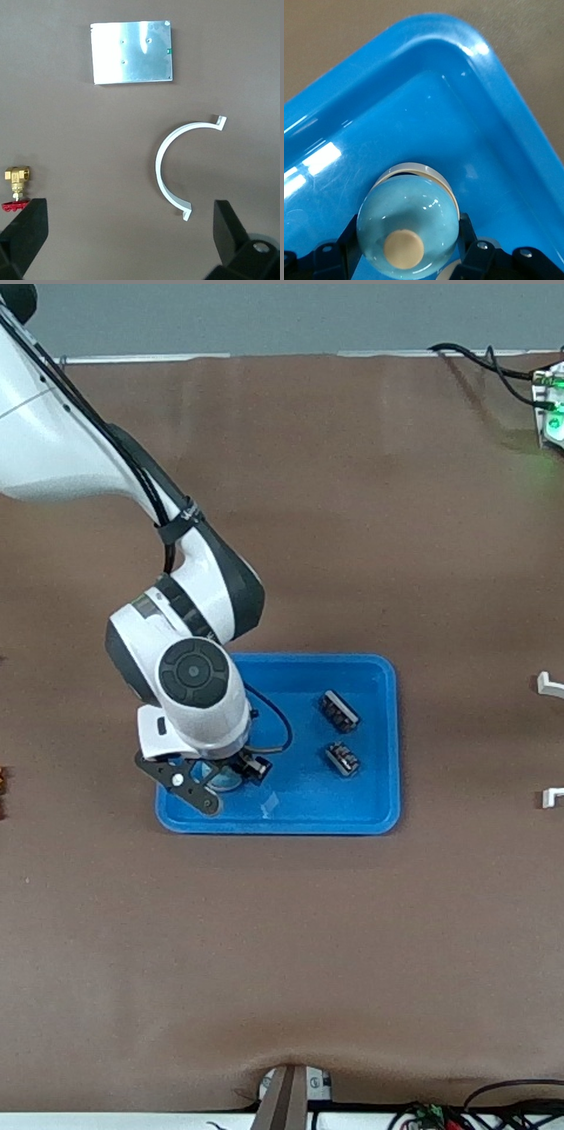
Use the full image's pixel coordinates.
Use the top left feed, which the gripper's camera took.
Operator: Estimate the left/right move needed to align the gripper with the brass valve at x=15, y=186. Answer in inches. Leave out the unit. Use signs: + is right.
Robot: -8.7
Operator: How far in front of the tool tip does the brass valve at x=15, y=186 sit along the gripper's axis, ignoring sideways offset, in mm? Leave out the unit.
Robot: 318
